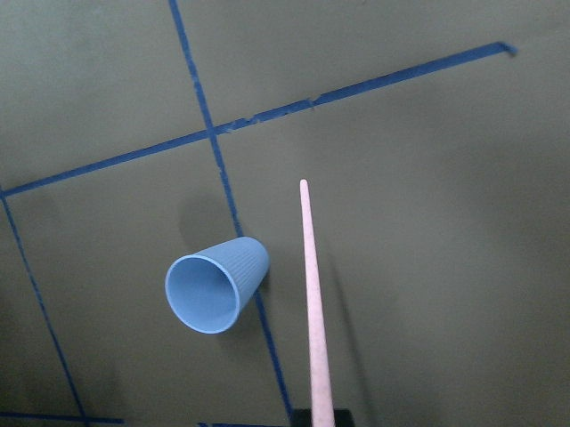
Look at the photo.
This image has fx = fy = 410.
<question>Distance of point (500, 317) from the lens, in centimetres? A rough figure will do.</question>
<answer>Point (500, 317) sits about 41 cm away.</answer>
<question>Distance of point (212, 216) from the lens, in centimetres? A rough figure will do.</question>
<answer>Point (212, 216) sits about 51 cm away.</answer>
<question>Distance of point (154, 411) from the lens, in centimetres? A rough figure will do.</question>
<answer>Point (154, 411) sits about 63 cm away.</answer>
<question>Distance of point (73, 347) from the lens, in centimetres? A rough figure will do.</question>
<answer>Point (73, 347) sits about 66 cm away.</answer>
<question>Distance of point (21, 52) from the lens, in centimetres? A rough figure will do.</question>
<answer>Point (21, 52) sits about 56 cm away.</answer>
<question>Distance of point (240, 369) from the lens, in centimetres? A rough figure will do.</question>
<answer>Point (240, 369) sits about 55 cm away.</answer>
